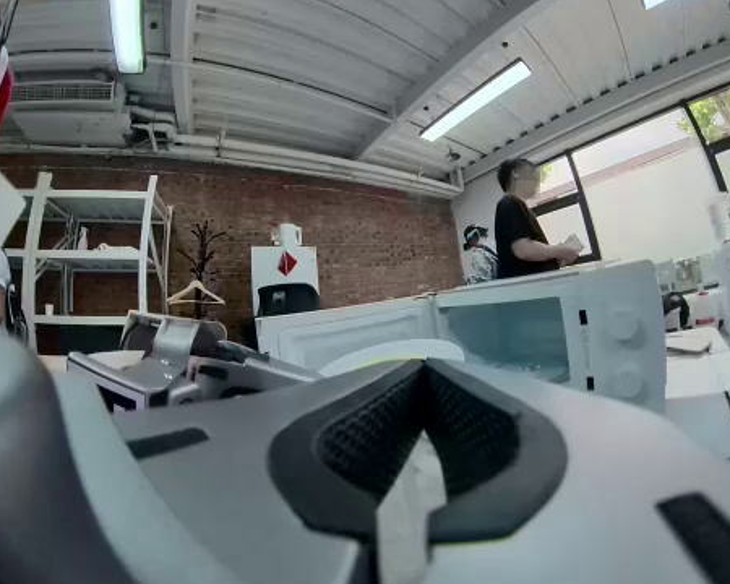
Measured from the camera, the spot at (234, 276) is 7.2 feet away.
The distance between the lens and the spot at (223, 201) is 7.1 feet.
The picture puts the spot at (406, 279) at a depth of 9.9 feet.
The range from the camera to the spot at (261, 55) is 4.1 feet.
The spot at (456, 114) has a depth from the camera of 5.0 feet.
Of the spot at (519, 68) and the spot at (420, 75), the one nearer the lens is the spot at (519, 68).
